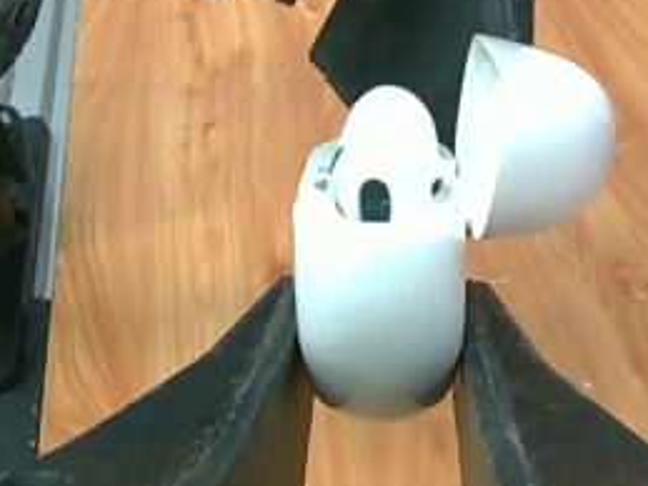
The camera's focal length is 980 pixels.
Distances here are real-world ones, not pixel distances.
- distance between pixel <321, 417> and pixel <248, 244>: 11.4 cm.
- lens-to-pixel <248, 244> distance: 50.1 cm.
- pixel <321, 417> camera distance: 42.1 cm.
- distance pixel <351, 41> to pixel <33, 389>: 32.8 cm.
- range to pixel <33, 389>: 47.0 cm.
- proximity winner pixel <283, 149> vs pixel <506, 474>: Pixel <506, 474>.
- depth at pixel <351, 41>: 19.2 cm.
